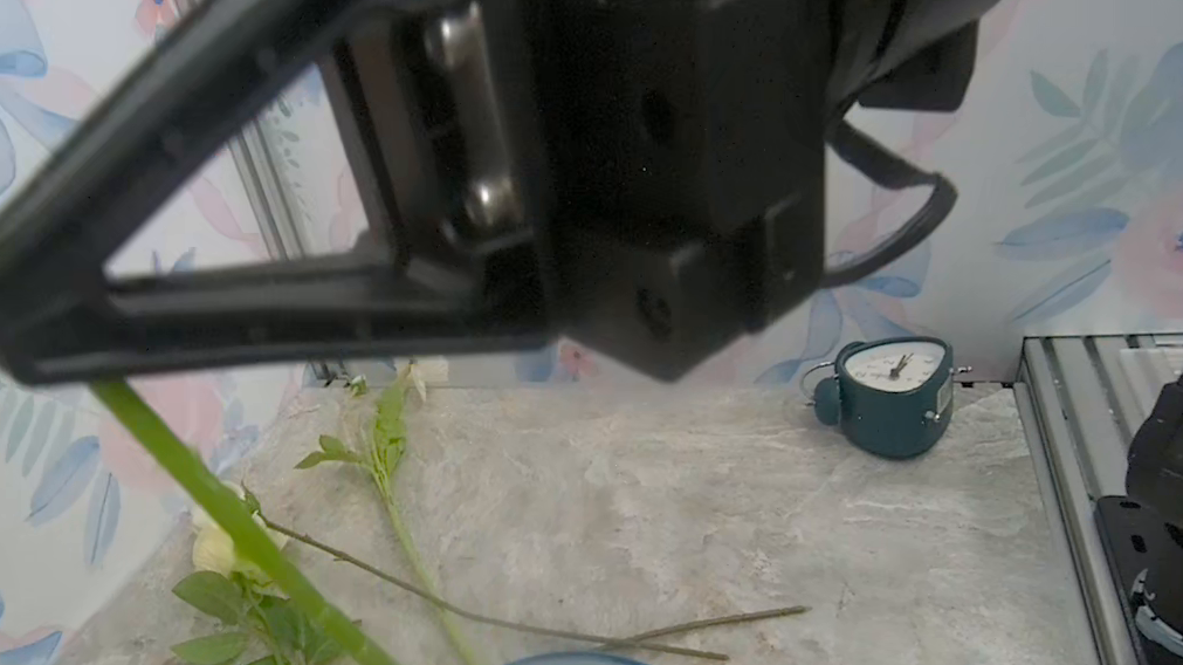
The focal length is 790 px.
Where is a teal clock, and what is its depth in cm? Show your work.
Pixel: (884, 392)
Edges: (879, 342), (891, 457)
Size in the image = √((891 - 879)² + (457 - 342)²) = 116 px
Physical size ≈ 8.8 cm
Depth = focal length · physical size / size in the image = 790 · 8.8 / 116 = 59.9 cm
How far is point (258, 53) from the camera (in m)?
0.095
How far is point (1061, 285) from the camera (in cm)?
64.5
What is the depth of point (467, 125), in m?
0.110
